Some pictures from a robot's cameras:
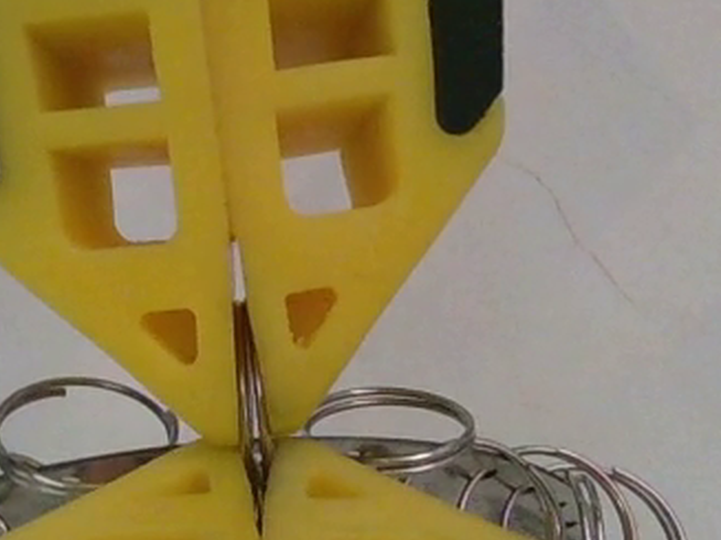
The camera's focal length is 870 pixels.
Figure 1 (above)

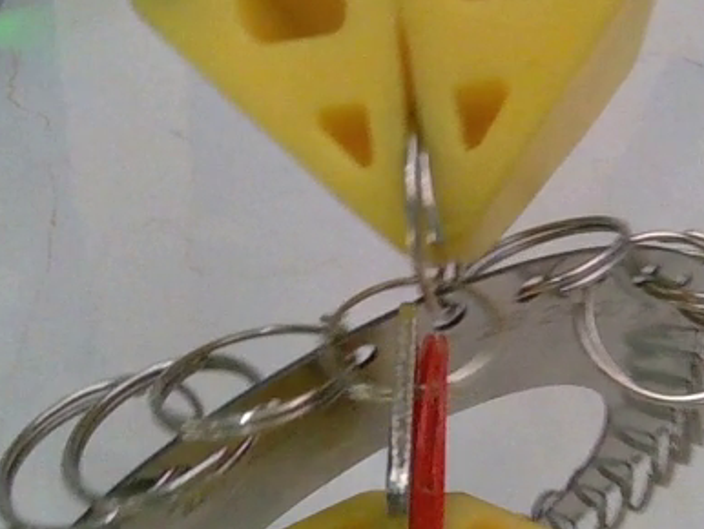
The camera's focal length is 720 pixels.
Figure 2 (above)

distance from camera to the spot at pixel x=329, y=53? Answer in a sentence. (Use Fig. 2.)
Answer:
Its depth is about 2.6 inches.
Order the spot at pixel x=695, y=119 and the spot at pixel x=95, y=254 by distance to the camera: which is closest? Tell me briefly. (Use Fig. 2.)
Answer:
the spot at pixel x=95, y=254
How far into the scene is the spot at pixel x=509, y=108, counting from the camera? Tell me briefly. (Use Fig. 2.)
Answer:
Maybe 2.5 inches.
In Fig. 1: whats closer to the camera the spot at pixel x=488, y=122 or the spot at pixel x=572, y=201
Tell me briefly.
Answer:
The spot at pixel x=488, y=122, by the look of it.
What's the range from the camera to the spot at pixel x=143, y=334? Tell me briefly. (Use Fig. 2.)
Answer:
Around 10.0 inches.
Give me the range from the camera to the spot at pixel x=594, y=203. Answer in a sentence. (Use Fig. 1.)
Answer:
Its depth is about 16.6 inches.
